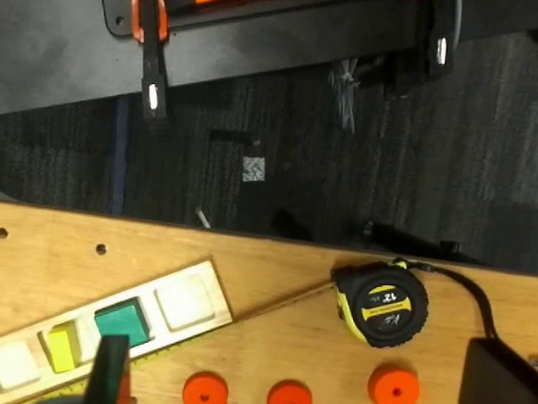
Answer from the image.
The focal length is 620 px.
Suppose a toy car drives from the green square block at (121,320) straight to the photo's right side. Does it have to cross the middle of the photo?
yes
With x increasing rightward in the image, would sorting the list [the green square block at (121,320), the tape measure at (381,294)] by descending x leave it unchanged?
no
